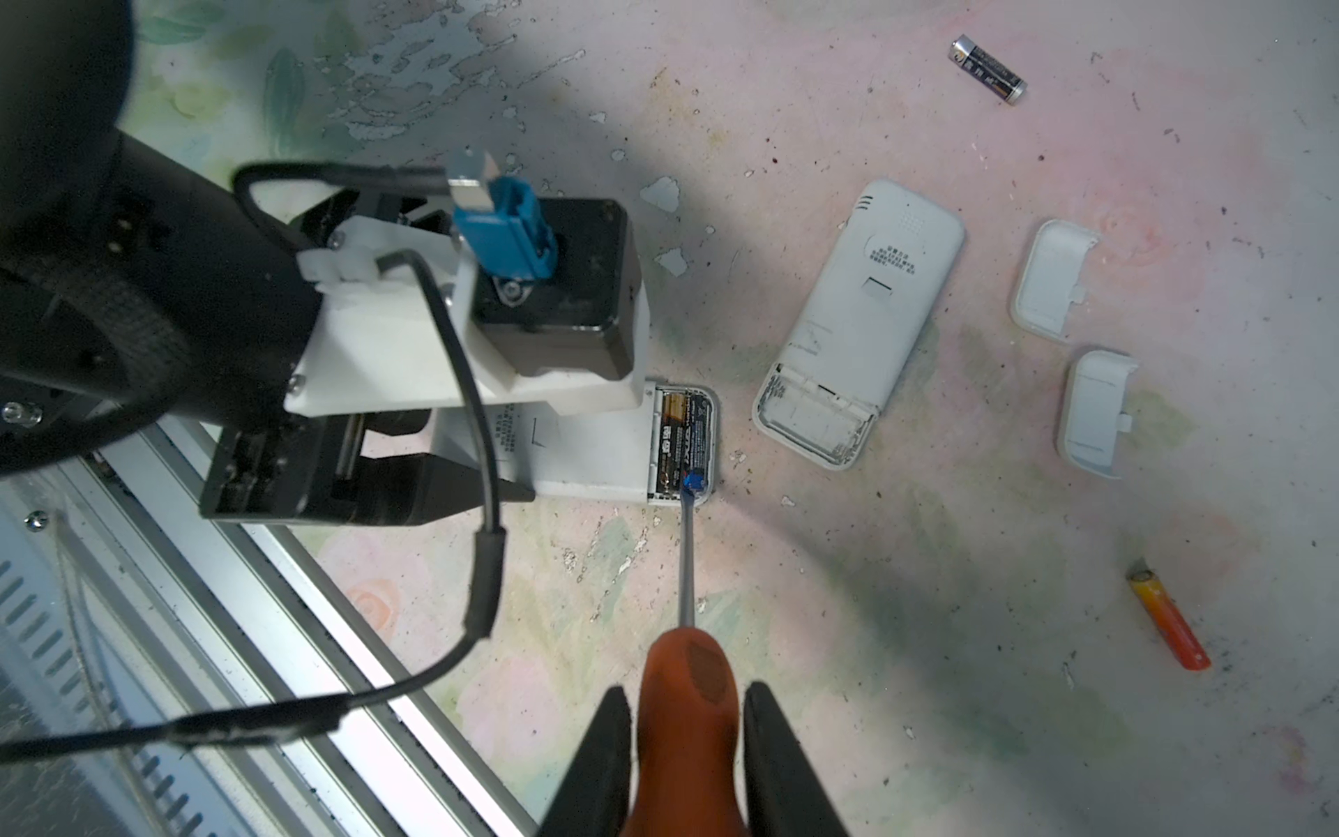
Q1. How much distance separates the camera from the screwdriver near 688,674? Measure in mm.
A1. 84 mm.

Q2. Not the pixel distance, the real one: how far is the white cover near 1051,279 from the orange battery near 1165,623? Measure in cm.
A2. 16.1 cm.

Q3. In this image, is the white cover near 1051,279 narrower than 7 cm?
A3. Yes.

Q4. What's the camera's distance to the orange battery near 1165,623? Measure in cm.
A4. 21.7 cm.

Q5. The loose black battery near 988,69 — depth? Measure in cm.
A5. 24.9 cm.

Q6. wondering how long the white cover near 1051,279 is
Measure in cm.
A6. 6.0 cm.

